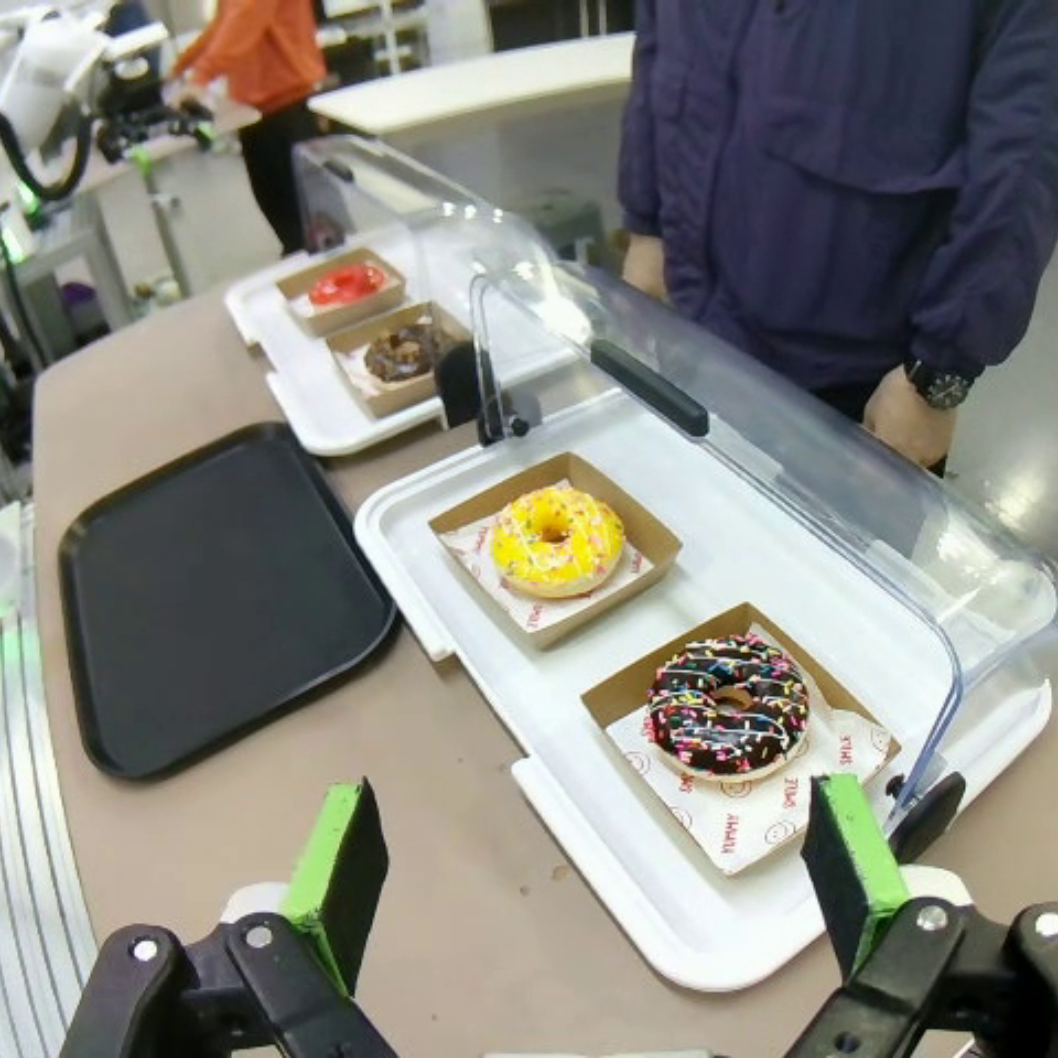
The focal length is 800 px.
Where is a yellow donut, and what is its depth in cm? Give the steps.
Pixel: (558, 538)
Endpoints: (492, 542), (622, 542)
Size in the image = 622 - 492 = 130 px
Physical size ≈ 9.1 cm
Distance = focal length × physical size / size in the image = 800 × 9.1 / 130 = 56.0 cm
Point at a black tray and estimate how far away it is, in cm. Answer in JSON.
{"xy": [219, 589], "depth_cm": 57.2}
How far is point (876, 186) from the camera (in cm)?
61.7
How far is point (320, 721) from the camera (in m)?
0.488
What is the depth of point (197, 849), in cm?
41.7
